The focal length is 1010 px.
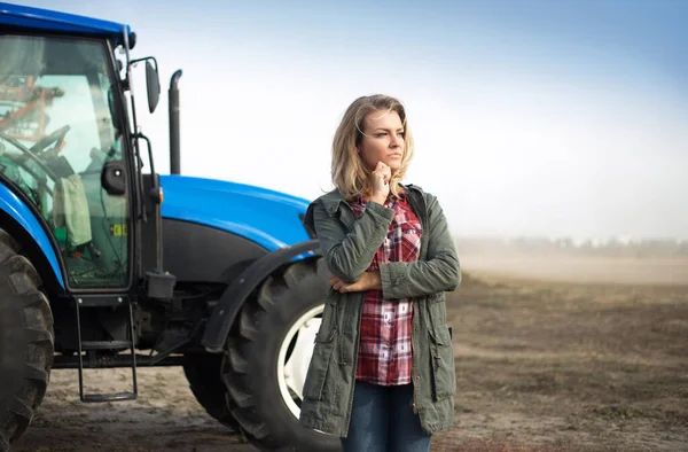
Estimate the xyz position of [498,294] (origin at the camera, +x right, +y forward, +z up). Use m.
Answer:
(3.21, 21.00, -1.42)

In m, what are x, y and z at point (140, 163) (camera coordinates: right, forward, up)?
(-1.20, 5.95, 0.37)

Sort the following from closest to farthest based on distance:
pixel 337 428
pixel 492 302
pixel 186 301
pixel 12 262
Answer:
pixel 337 428
pixel 12 262
pixel 186 301
pixel 492 302

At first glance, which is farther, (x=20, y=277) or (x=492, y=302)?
(x=492, y=302)

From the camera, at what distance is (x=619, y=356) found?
1194 cm

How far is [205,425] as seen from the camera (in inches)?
290

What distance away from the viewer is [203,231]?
20.9ft

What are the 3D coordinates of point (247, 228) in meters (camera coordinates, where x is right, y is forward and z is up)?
(-0.62, 6.43, -0.02)

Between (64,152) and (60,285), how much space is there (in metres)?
0.76

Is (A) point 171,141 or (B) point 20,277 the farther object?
(A) point 171,141

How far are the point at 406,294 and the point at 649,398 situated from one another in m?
6.14

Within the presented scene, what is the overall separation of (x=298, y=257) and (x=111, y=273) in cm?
111

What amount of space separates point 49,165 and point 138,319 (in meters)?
1.05

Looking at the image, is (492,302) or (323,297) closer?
(323,297)

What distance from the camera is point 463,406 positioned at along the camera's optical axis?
830cm

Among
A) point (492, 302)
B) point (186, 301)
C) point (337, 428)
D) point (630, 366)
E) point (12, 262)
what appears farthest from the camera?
point (492, 302)

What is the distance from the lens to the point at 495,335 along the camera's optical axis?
14812 millimetres

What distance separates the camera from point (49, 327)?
211 inches

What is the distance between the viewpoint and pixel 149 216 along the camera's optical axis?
6016 millimetres

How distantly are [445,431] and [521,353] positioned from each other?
5.66m

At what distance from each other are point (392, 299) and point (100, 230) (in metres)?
3.18

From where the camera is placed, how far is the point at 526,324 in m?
16.1

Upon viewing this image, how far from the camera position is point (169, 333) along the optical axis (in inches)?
244
